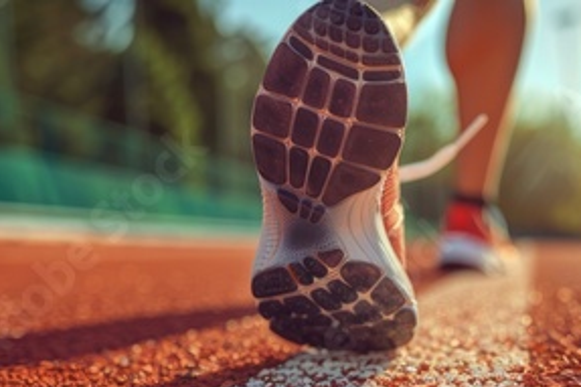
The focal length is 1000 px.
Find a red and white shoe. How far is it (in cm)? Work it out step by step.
Pixel: (474, 238)
Edge pixels: (450, 203), (505, 270)
Size in the image = sqrt((505 - 450)^2 + (270 - 203)^2) = 87 px
Actual size ≈ 13.0 cm
Depth = focal length * actual size / size in the image = 1000 * 13.0 / 87 = 149.4 cm
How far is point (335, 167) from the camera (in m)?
0.839
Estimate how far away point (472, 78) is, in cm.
134.5
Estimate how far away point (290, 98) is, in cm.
83.3
